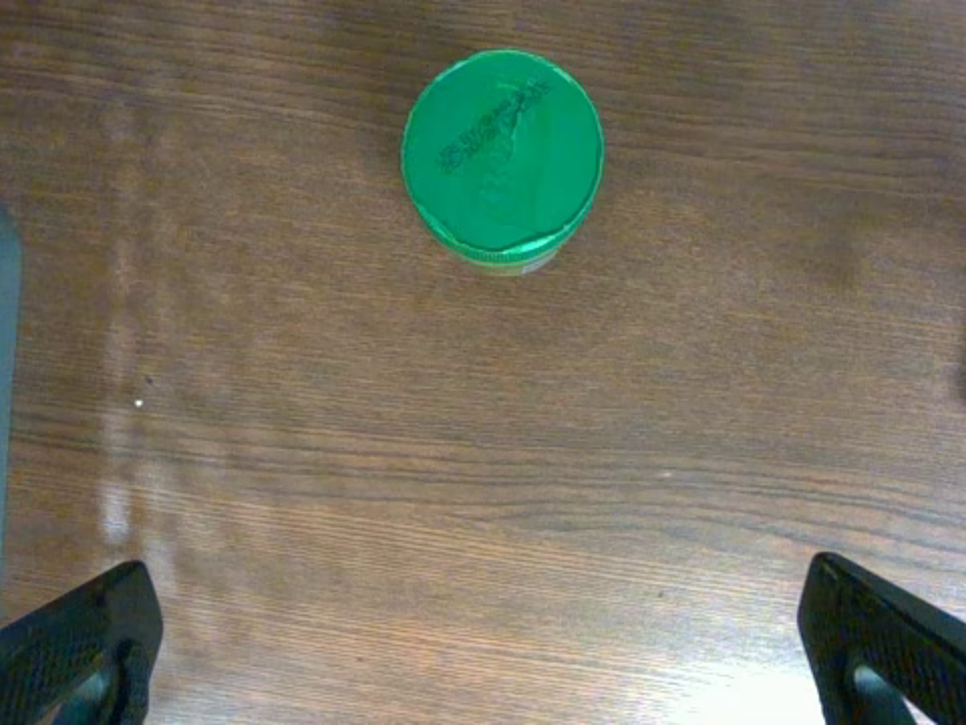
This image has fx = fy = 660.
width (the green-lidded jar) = 7 cm
